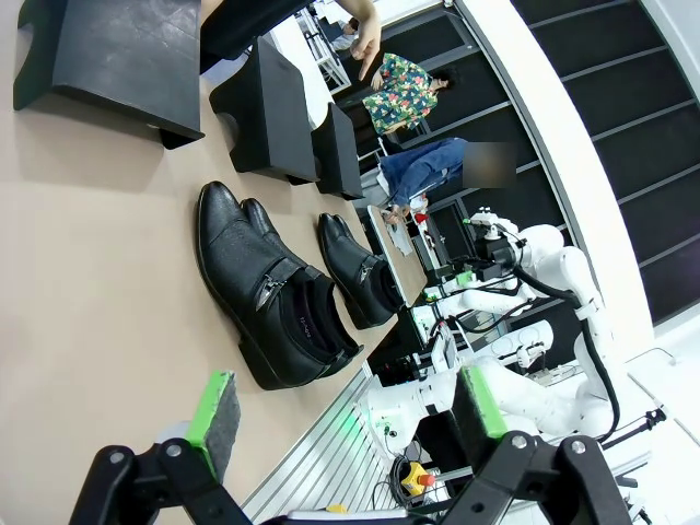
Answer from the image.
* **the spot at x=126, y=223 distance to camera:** 36.1 cm.
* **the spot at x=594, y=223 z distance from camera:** 386.1 cm.
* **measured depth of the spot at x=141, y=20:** 32.9 cm.
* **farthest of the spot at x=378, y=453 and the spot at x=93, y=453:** The spot at x=378, y=453.
